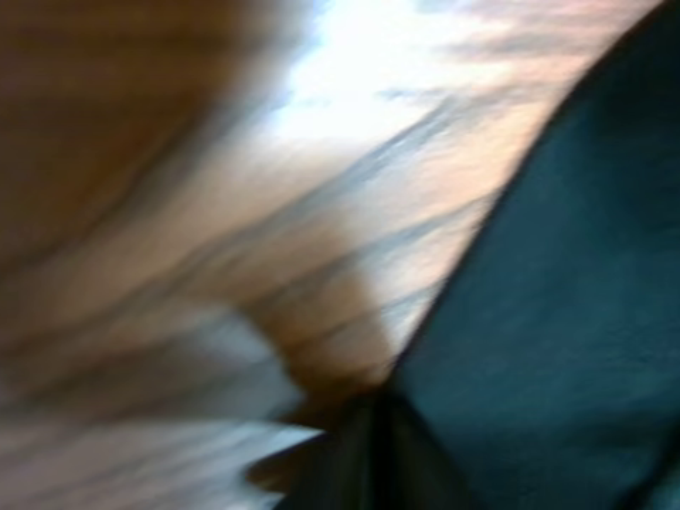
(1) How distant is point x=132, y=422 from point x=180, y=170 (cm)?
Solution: 4.6 centimeters
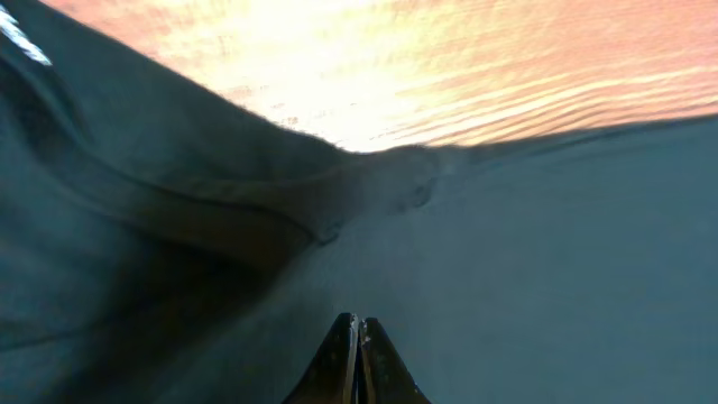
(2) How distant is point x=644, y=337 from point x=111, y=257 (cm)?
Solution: 23.4 centimeters
